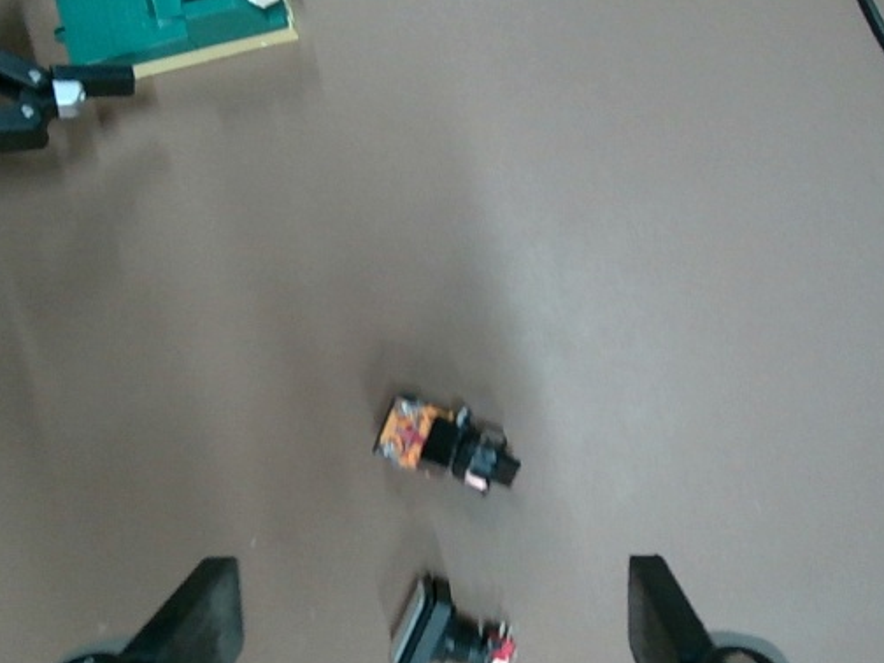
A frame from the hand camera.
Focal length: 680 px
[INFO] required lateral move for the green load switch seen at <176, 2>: left
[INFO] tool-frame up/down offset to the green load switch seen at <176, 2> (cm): up by 21.2
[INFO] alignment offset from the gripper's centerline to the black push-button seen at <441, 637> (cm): left by 0.7 and down by 12.8
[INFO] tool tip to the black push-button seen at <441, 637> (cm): 23.0
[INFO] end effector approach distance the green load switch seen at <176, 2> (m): 0.222
